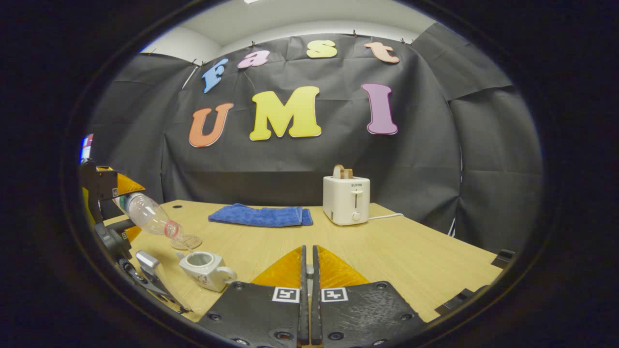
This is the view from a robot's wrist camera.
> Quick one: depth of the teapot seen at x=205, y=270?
14.5 centimetres
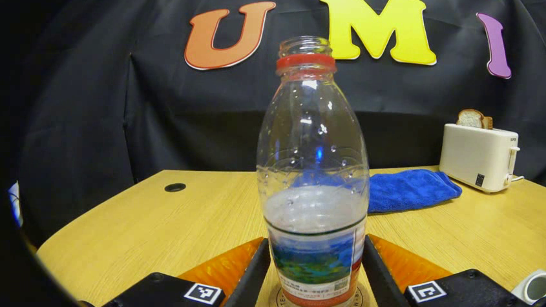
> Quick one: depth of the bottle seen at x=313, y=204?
8.3 centimetres
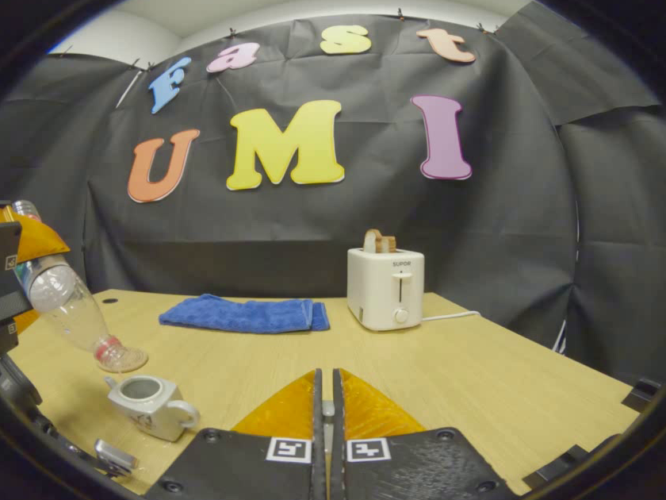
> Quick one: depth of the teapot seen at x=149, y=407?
12.7 centimetres
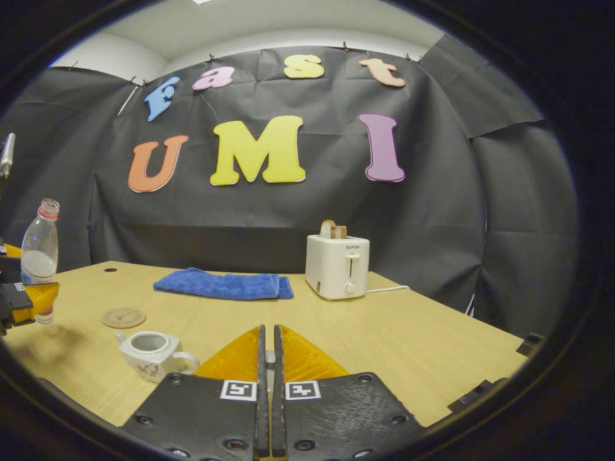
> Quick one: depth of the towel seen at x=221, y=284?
51.0 centimetres
